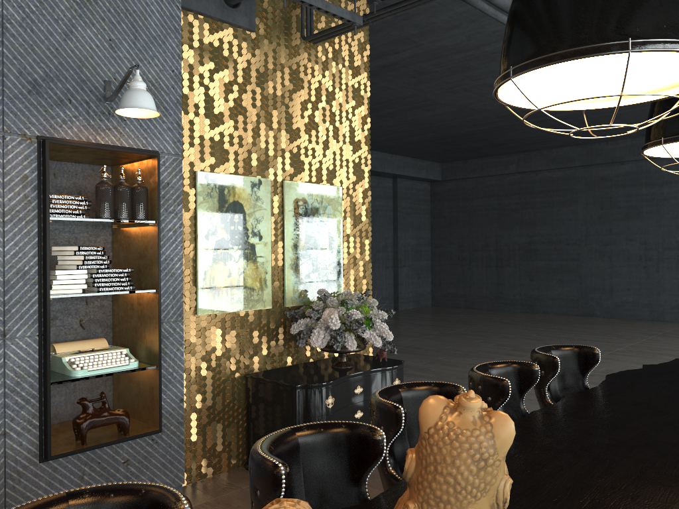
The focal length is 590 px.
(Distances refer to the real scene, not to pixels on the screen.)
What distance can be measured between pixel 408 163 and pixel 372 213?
1734mm

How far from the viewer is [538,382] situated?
342cm

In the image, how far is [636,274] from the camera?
1406cm

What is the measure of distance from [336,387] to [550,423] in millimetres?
2079

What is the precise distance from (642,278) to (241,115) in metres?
12.4

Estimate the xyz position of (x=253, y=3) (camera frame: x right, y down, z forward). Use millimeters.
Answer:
(-693, -1976, 4742)

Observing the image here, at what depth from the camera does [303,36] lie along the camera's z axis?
16.3ft

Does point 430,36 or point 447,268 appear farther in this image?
point 447,268

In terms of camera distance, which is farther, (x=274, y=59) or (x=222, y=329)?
(x=274, y=59)

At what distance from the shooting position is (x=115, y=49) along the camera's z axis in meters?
3.66

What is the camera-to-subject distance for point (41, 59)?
11.0 ft

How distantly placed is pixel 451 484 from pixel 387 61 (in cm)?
780

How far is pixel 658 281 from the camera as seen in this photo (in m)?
13.7

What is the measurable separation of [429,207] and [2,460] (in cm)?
1577

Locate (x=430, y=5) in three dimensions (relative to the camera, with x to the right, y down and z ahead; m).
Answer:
(0.97, -2.61, 6.32)

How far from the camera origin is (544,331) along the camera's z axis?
12325 mm

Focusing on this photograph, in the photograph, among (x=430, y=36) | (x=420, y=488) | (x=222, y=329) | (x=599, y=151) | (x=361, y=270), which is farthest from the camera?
(x=599, y=151)

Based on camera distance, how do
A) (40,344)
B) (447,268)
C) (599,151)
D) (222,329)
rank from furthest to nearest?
1. (447,268)
2. (599,151)
3. (222,329)
4. (40,344)

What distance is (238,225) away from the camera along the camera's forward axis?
182 inches

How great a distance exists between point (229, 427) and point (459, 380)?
3936 millimetres

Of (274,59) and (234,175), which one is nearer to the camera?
(234,175)

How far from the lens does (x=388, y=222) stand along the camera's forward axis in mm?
16893

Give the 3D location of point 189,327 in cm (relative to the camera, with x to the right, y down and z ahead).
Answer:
(-111, 58, 433)
